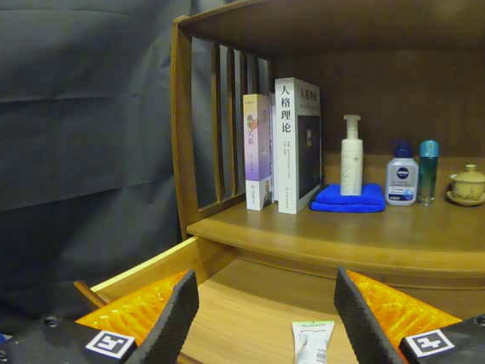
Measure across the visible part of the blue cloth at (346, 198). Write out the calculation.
Actual size ≈ 12.5 cm
Endpoints: (315, 199), (383, 197)
Apparent size = √((383 − 315)² + (199 − 197)²) = 68 px
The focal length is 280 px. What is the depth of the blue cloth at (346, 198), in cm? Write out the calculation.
Depth = focal length × actual size / apparent size = 280 × 12.5 / 68 = 51.5 cm
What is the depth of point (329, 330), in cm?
29.2
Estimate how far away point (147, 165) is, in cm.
93.7
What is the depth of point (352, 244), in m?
0.354
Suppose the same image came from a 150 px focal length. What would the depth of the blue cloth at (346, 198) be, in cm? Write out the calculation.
Depth = focal length × actual size / apparent size = 150 × 12.5 / 68 = 27.6 cm
